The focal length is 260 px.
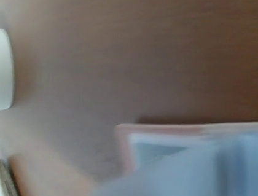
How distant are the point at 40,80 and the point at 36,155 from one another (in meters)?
0.105

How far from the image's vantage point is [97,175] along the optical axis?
19.7 cm

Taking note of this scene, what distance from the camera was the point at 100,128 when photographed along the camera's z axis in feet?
0.591

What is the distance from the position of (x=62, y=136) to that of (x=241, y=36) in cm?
18.0

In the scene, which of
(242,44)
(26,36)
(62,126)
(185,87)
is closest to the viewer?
(242,44)

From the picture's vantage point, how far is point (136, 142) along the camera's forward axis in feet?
0.503

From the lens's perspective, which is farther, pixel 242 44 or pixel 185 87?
pixel 185 87

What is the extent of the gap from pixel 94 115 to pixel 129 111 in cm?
3.8

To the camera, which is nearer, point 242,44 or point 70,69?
point 242,44

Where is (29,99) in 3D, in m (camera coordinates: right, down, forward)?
(-0.113, 0.002, 0.280)

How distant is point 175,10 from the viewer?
11.6 centimetres

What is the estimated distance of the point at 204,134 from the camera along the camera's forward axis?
0.116 m

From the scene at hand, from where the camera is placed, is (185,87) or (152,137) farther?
(152,137)

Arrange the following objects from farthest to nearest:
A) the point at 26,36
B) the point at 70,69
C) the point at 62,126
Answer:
the point at 26,36, the point at 62,126, the point at 70,69

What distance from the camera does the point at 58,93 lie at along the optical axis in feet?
0.720

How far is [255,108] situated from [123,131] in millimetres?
86

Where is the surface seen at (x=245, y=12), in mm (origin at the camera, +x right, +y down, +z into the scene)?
(46, -34, 91)

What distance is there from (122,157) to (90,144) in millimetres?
39

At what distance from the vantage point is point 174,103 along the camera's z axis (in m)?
0.128

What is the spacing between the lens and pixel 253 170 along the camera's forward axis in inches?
3.81

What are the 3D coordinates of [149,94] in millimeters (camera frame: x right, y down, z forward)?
(11, -2, 140)

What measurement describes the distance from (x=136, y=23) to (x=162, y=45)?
0.84 inches

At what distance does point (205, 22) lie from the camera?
106 mm
